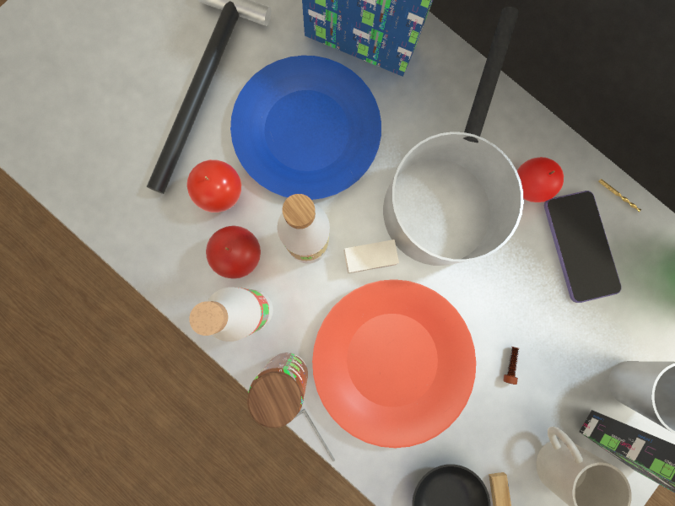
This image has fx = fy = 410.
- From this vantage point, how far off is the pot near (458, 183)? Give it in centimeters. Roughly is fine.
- 61 centimetres
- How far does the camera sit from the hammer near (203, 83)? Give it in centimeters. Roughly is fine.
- 60 centimetres
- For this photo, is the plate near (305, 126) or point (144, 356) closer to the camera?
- the plate near (305, 126)
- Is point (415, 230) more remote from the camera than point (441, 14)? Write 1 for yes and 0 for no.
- 0
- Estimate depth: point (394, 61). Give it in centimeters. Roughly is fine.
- 61 centimetres
